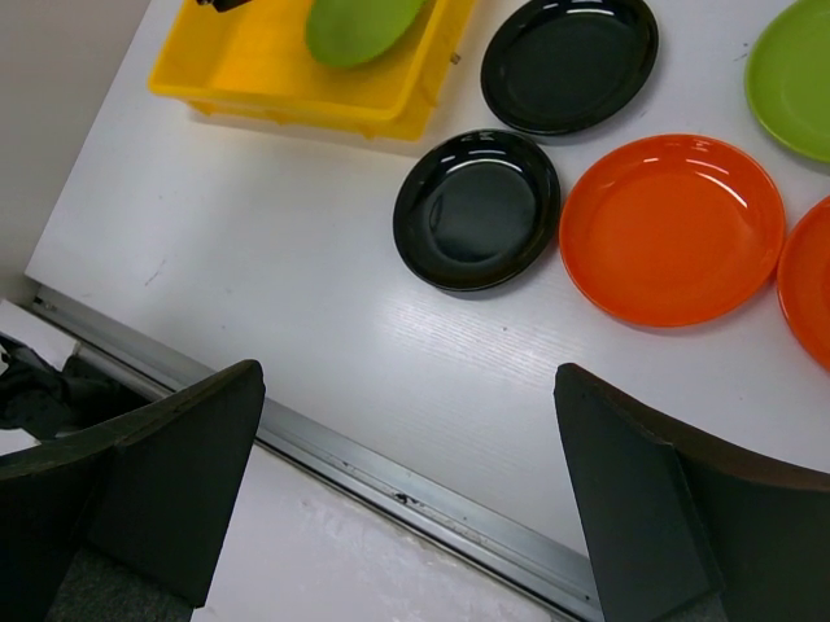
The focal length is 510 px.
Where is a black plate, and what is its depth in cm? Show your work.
Location: (476, 207)
Edge pixels: (398, 250), (553, 172)
Span in the image = √((553 − 398)² + (250 − 172)²) = 174 px
Real span ≈ 14.8 cm
Depth = focal length × real span / span in the image = 510 × 14.8 / 174 = 43.4 cm
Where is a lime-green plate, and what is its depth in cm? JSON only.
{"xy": [350, 33], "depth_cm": 55.4}
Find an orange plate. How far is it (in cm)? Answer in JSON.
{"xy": [672, 227], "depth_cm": 38.2}
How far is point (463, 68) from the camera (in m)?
0.498
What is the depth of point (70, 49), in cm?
69.4
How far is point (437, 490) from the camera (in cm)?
40.8
